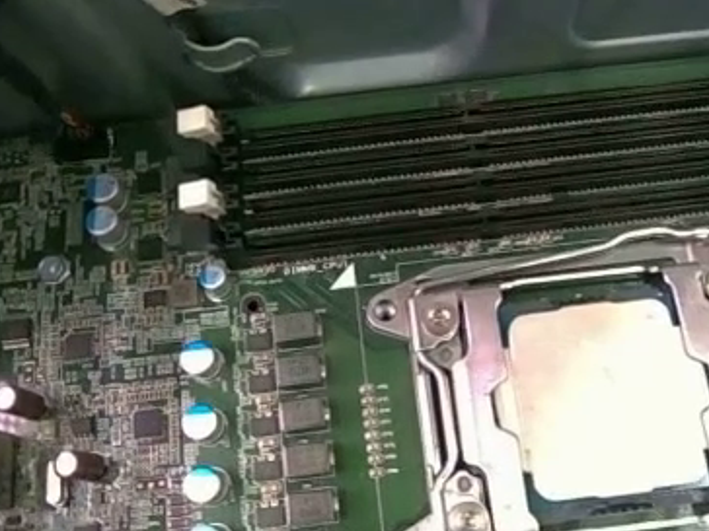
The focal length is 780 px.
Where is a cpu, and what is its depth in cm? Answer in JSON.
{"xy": [618, 397], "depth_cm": 17.6}
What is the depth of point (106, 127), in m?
0.210
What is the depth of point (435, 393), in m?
0.181
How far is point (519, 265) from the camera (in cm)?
19.1
